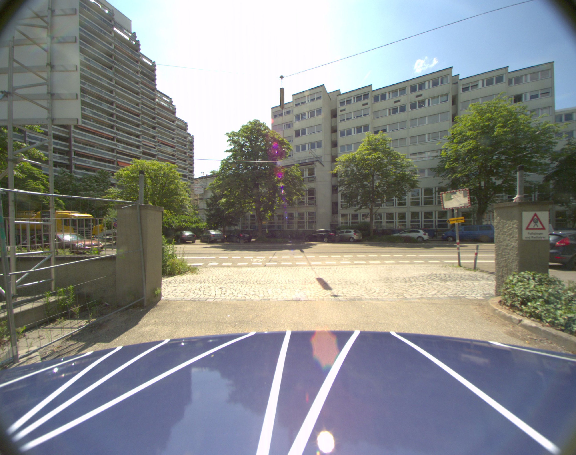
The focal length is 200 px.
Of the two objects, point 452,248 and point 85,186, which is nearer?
point 452,248

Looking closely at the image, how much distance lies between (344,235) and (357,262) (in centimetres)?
1401

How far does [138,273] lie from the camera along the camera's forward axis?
3726 mm

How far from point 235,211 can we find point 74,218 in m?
17.1

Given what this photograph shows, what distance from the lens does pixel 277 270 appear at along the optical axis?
29.8 feet

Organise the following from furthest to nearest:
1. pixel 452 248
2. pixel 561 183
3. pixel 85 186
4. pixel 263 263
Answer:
pixel 85 186, pixel 561 183, pixel 452 248, pixel 263 263

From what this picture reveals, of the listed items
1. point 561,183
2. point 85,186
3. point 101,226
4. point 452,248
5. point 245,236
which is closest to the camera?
point 101,226

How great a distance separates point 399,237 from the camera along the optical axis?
22.4 meters

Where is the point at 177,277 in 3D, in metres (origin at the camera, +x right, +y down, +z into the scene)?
(-4.02, 1.70, 7.28)

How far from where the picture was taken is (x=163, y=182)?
23968 mm

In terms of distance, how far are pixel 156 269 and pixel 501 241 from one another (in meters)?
6.96

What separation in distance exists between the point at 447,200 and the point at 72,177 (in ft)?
173

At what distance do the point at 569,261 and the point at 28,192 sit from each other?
45066 millimetres

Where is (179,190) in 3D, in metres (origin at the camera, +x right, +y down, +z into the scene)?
(-14.04, -5.01, 25.94)

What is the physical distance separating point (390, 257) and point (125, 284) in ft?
39.0

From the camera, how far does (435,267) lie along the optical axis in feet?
29.2

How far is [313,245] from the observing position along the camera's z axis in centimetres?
1933

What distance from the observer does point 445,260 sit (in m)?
10.6

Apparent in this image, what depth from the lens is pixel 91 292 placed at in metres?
3.85

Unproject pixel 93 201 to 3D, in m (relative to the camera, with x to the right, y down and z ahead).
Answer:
(-34.56, -5.00, 35.67)

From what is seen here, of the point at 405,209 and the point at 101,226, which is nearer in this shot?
the point at 101,226

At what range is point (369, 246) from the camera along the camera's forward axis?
18.3 metres
